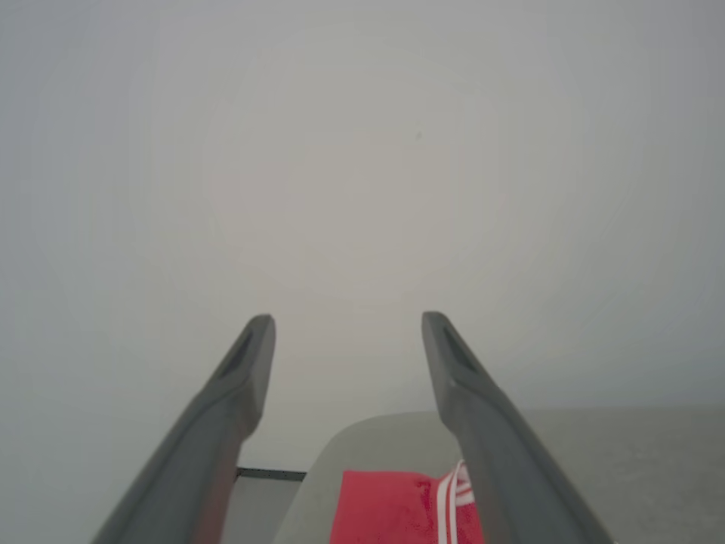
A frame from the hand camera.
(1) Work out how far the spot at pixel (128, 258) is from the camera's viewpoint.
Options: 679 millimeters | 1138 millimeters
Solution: 679 millimeters
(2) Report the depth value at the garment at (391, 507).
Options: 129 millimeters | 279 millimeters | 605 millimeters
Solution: 279 millimeters
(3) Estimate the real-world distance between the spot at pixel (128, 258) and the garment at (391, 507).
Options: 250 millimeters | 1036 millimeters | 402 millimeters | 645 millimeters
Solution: 645 millimeters
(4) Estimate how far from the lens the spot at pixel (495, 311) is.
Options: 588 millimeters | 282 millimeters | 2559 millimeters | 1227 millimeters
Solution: 588 millimeters
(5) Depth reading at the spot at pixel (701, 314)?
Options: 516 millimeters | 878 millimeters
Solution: 516 millimeters
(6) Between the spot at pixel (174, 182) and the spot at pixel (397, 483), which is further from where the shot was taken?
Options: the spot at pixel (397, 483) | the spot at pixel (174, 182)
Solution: the spot at pixel (174, 182)
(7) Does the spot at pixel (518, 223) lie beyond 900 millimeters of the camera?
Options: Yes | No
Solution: No
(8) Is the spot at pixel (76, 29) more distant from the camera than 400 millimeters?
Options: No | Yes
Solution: Yes
